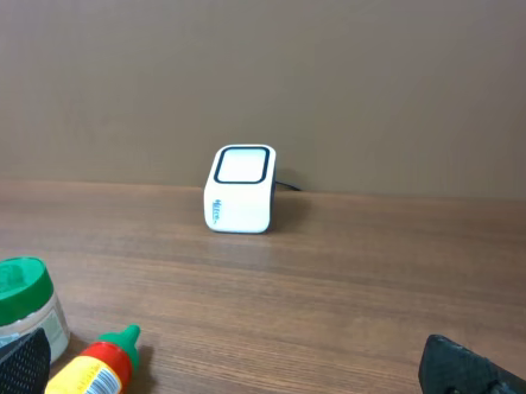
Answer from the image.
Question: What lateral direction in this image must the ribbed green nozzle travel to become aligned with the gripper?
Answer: right

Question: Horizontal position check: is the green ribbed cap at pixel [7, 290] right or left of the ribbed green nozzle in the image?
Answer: left

